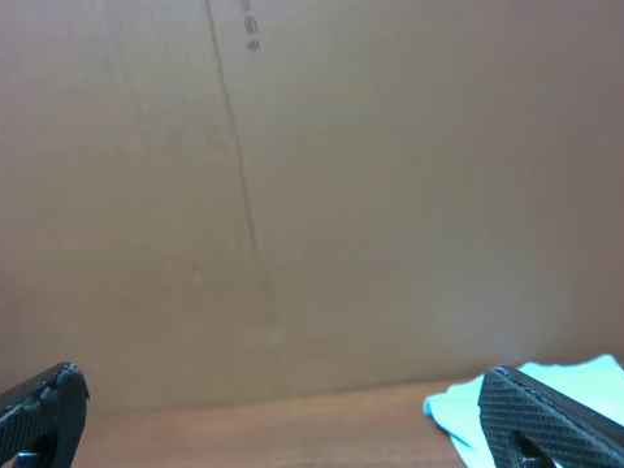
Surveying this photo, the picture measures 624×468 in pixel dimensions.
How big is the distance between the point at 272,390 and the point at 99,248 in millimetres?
346

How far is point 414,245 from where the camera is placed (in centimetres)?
59.5

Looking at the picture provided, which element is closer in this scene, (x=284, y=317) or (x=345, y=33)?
(x=345, y=33)

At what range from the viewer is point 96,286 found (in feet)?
2.08

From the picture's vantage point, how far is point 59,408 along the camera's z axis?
0.267ft

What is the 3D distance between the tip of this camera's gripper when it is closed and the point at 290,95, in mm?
504

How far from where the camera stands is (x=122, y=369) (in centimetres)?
67.1

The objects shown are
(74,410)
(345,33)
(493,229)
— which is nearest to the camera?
(74,410)

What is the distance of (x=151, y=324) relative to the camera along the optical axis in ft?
2.12

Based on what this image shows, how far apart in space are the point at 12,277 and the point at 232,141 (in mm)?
426

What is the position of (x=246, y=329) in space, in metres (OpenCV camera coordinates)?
(-0.101, 0.146, 0.639)

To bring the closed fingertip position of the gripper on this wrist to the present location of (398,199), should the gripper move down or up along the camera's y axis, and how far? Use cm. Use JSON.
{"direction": "up", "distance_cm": 8.1}

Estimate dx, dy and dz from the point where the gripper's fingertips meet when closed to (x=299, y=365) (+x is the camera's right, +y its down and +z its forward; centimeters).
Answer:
(-1.3, 16.8, 55.5)

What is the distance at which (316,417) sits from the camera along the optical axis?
1.940 ft

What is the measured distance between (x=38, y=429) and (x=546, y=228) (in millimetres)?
625

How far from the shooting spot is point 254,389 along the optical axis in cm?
66.5

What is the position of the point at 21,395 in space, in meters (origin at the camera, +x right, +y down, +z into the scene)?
(-0.051, 0.029, 0.071)

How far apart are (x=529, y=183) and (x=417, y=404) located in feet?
1.08

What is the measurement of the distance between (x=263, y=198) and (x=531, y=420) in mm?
525

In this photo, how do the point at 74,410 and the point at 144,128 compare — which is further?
the point at 144,128

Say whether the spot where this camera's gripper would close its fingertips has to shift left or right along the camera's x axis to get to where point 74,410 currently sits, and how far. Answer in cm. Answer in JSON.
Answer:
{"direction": "left", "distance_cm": 4.4}

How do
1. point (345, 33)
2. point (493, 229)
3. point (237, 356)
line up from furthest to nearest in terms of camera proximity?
point (237, 356)
point (493, 229)
point (345, 33)

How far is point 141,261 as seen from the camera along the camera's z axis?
620 mm

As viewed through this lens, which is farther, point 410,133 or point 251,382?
point 251,382

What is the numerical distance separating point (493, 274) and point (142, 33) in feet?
1.89

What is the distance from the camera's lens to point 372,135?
55.9cm

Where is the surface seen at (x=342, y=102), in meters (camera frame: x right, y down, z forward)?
(0.038, -0.171, 0.549)
